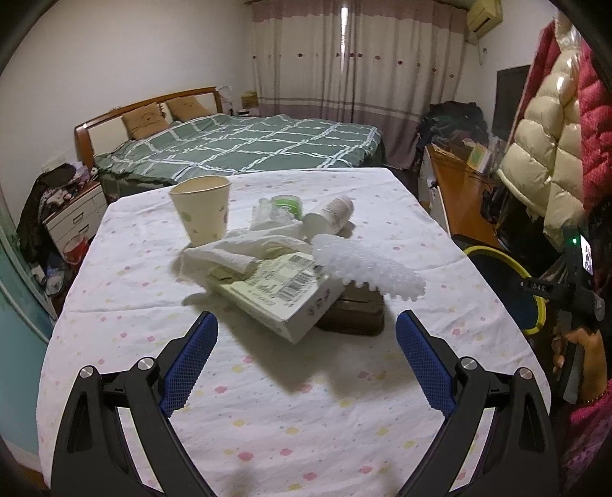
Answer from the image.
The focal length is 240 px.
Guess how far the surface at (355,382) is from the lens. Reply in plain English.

0.177 m or so.

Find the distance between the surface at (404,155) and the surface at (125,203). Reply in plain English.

Best guess: 3.038 m.

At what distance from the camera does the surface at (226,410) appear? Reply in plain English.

Estimated at 0.152 m.

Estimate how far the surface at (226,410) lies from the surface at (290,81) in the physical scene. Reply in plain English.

I get 3.531 m.

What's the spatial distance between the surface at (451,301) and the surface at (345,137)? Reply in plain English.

Straight line: 1.629 m.

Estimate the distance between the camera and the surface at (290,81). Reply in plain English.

Depth: 2.643 m.

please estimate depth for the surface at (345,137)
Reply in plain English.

Estimated at 1.585 m.

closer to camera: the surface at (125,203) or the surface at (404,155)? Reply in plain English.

Should be the surface at (125,203).

